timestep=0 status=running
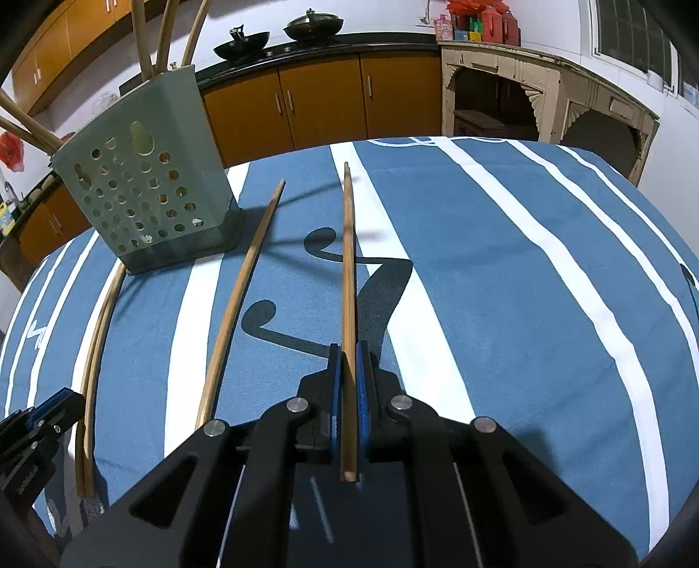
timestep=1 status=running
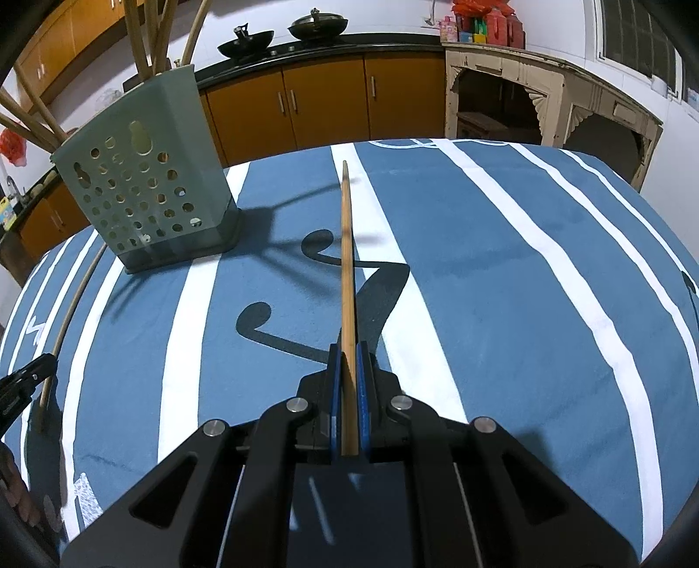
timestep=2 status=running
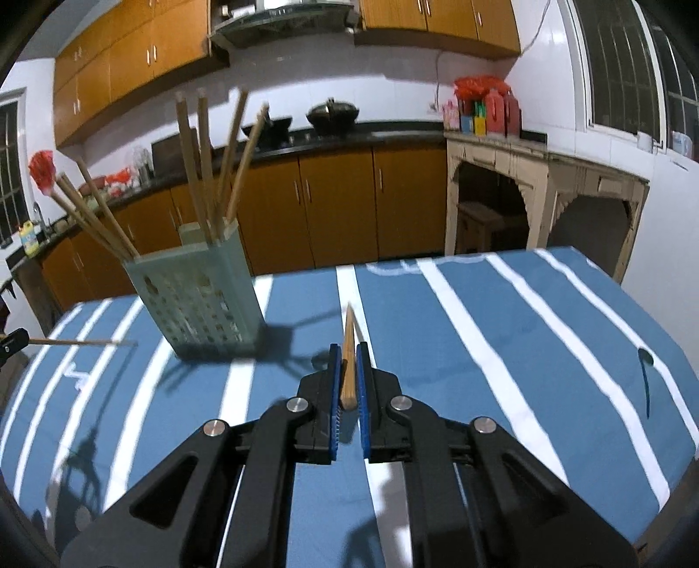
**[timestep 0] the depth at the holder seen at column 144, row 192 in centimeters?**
approximately 14.6 centimeters

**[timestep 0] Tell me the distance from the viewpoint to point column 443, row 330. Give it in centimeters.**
approximately 13.8 centimeters

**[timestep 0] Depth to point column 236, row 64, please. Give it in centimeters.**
approximately 100.2 centimeters

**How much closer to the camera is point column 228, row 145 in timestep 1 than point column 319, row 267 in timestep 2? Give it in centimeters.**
47.8 centimeters

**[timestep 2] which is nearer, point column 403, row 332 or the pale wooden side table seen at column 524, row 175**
point column 403, row 332

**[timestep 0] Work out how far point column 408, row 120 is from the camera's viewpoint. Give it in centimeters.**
approximately 121.9 centimeters

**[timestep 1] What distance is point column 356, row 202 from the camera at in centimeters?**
approximately 22.5 centimeters

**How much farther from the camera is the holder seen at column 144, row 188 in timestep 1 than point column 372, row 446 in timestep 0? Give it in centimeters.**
8.1 centimeters

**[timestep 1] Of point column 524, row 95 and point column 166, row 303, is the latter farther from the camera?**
no

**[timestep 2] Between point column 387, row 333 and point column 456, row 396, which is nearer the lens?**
point column 456, row 396

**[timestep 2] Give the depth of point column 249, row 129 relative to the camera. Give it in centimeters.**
approximately 132.0 centimeters

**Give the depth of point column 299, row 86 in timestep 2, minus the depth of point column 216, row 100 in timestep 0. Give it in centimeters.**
52.4 centimeters

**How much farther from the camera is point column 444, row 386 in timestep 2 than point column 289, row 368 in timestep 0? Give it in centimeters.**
10.7 centimeters

